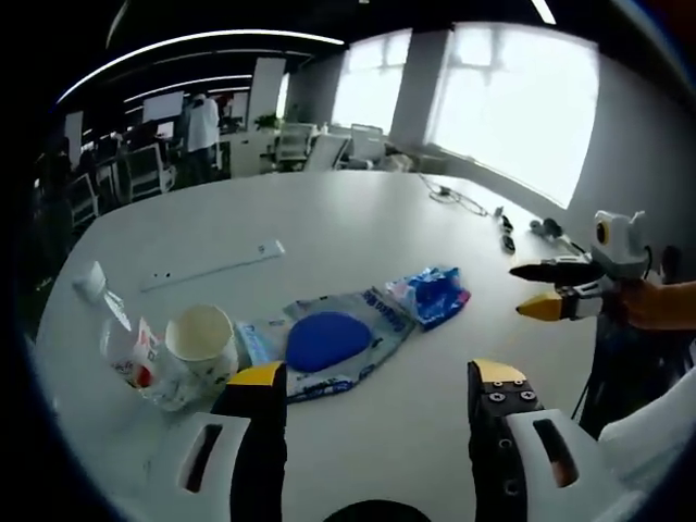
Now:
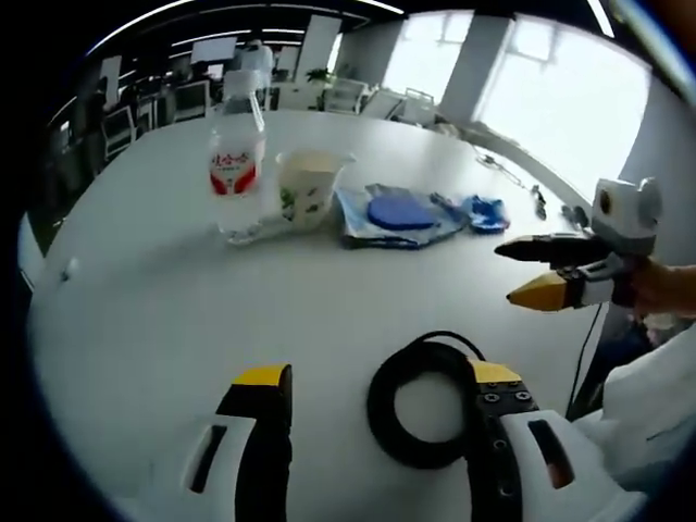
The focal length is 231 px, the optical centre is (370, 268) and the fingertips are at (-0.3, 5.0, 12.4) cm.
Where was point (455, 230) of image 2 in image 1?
[395, 344]
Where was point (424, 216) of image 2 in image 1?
[357, 336]
